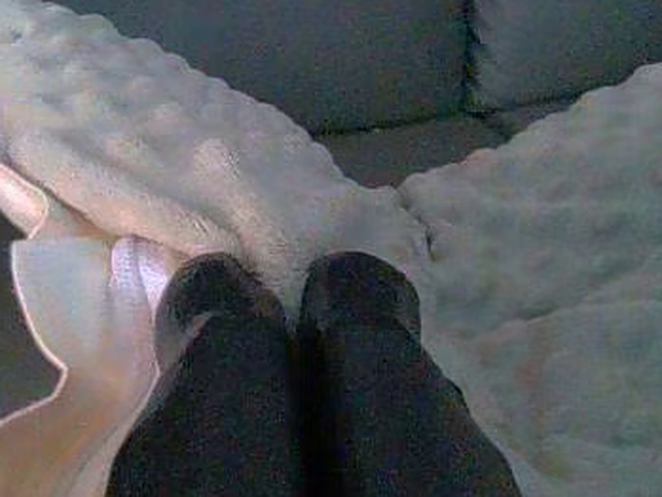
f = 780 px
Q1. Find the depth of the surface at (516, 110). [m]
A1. 0.809

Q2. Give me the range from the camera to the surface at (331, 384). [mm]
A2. 73

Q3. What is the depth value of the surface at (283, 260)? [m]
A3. 0.105

